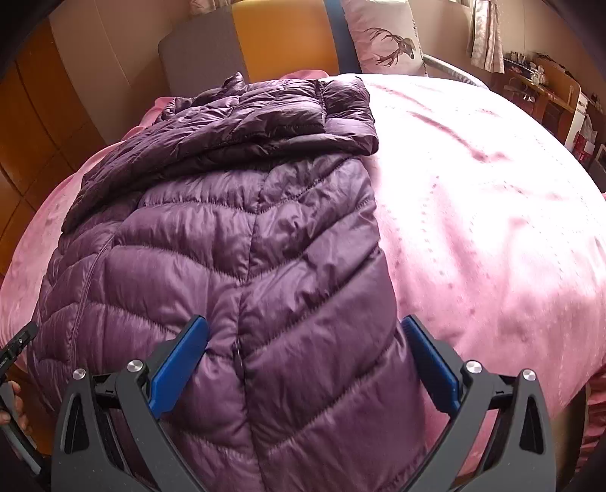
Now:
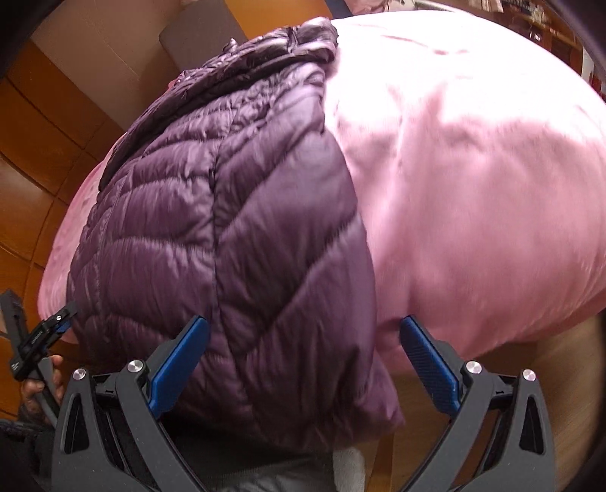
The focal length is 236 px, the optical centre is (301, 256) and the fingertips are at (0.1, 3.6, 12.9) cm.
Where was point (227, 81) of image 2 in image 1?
[235, 147]
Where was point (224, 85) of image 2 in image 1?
[231, 153]
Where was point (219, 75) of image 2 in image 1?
[226, 136]
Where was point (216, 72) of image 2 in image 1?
[222, 130]
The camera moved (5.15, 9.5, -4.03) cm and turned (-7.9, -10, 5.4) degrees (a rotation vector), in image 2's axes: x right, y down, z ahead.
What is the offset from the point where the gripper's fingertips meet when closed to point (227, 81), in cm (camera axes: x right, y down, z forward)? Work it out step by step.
Same point in image 1: (235, 147)
Lens distortion: too large to triangulate
Depth: about 18.0 cm
Right of the camera: about -7.5 cm
Down from the camera: about -17.7 cm
From the fingertips = (right, down, depth) - fingertips = (-7.5, -17.7, 18.0) - (0.1, 3.6, 12.9) = (-7.6, -21.3, 5.1) cm
Between the fingers? no
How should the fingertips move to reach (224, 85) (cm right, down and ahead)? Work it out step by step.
Same point in image 1: (231, 153)
Lens distortion: too large to triangulate
Depth: about 18.2 cm
Right of the camera: about -7.7 cm
Down from the camera: about -17.3 cm
From the fingertips = (right, down, depth) - fingertips = (-7.7, -17.3, 18.2) - (0.1, 3.6, 12.9) = (-7.8, -20.9, 5.3) cm
Between the fingers? no
